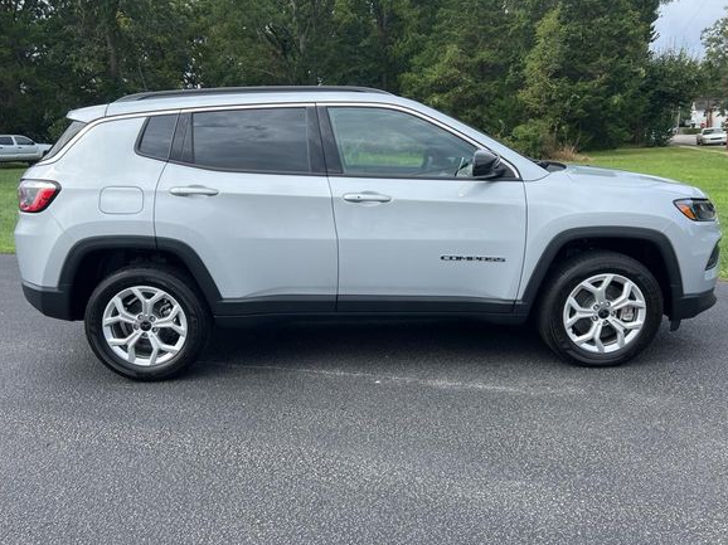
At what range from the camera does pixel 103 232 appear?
13.4 ft

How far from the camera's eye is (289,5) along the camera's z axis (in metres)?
49.1

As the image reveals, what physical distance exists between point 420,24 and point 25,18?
2786 cm

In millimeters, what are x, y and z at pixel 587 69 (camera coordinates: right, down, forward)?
(14209, -12888, 41165)

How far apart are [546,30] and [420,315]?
40.0 meters

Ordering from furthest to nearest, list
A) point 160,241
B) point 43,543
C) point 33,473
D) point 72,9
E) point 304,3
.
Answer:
point 304,3, point 72,9, point 160,241, point 33,473, point 43,543

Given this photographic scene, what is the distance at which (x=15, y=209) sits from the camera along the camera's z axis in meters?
14.4

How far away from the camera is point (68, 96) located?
4120 cm

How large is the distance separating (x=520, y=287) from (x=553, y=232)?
41 centimetres

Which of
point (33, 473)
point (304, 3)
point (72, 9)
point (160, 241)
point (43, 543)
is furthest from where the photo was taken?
point (304, 3)

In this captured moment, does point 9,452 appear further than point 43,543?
Yes

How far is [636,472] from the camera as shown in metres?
3.09

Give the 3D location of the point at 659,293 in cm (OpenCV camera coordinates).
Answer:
(195, 14, 428)

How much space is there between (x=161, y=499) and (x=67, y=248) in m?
1.94

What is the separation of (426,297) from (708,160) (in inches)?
1076

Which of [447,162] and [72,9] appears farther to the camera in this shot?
[72,9]

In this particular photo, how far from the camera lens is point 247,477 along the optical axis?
10.2 ft

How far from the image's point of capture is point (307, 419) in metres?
3.72

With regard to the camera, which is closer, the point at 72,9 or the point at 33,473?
the point at 33,473

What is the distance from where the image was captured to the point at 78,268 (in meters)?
4.21

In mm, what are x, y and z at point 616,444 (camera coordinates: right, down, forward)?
(1314, 899, 3355)

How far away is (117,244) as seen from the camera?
13.5 feet

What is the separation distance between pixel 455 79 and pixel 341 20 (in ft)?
39.6
